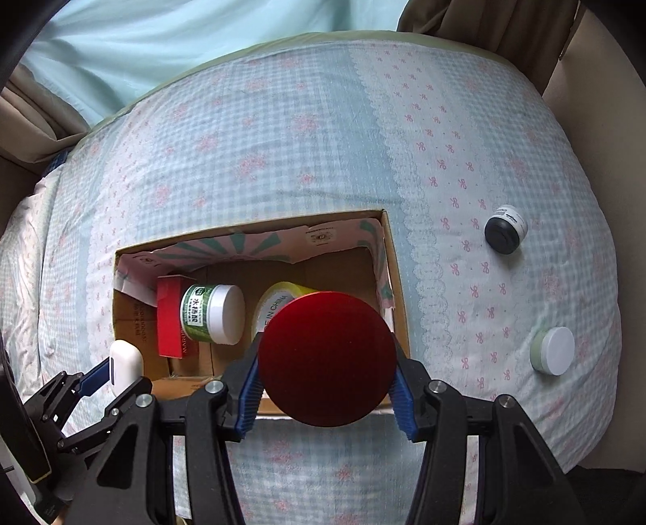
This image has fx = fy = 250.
Tell me which of the blue checked cover at pixel x=283, y=141 and the black-capped small jar at pixel x=507, y=234 is more distant from the lens.
A: the blue checked cover B: the black-capped small jar
A

Is the camera closer to the surface at x=204, y=127 than to the round red tin at pixel x=326, y=360?
A: Yes B: No
B

distance from camera to the surface at x=458, y=353?
A: 10.5 inches B: 21.0 inches
A

Which is farther from the spot the photo was taken from, the surface at x=428, y=87 or the surface at x=147, y=273?
A: the surface at x=428, y=87 B: the surface at x=147, y=273
A

From where this photo was taken, how far away is the surface at x=274, y=422?
A: 10.8 inches B: 6.7 inches C: 17.4 inches D: 28.0 inches
A

